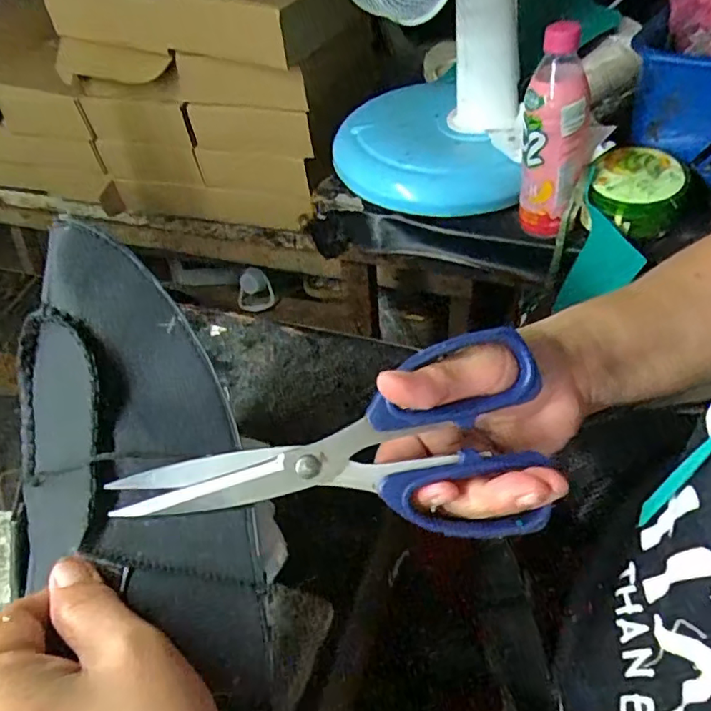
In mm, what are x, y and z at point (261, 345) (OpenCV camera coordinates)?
(-73, -8, 444)

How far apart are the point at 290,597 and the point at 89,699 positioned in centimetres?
14.3

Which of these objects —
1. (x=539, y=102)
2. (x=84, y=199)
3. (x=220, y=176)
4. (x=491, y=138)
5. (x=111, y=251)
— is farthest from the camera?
(x=84, y=199)

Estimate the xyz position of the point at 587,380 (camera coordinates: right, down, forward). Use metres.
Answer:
(0.118, 0.013, 0.292)

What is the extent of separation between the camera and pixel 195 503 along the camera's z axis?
0.243m

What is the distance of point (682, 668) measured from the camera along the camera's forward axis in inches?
9.44

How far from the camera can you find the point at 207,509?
9.57 inches

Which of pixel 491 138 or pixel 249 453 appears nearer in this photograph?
pixel 249 453

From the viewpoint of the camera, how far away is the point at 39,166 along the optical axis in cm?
118.6

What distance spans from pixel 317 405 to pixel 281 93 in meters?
0.584

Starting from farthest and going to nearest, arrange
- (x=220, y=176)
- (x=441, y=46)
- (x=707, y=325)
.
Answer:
(x=220, y=176) > (x=441, y=46) > (x=707, y=325)

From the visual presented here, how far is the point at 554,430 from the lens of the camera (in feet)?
0.949

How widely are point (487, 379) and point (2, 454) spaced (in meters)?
0.353

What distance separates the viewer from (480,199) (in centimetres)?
67.6

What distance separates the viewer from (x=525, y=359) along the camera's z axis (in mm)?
256

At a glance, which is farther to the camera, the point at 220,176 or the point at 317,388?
the point at 220,176

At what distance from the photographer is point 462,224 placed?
0.683 metres

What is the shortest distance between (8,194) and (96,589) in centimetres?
137.7

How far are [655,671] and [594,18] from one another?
1720 millimetres

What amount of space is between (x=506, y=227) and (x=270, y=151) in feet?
1.426

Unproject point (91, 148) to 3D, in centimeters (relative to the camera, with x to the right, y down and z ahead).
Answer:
(-50.1, -39.3, 108.6)

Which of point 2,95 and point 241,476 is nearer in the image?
point 241,476

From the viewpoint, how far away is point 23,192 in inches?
50.18
